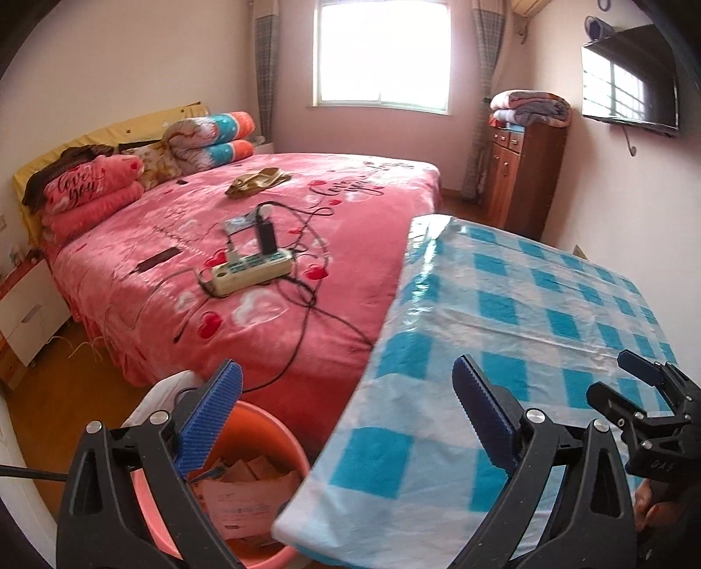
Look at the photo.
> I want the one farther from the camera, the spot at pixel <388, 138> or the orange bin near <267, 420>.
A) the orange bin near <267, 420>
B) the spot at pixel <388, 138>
B
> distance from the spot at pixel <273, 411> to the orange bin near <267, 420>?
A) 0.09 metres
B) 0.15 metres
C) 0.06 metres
A
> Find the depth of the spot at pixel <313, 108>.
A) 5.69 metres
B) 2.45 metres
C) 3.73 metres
B
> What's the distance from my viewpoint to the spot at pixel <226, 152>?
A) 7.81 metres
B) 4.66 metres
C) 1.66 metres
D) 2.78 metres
C
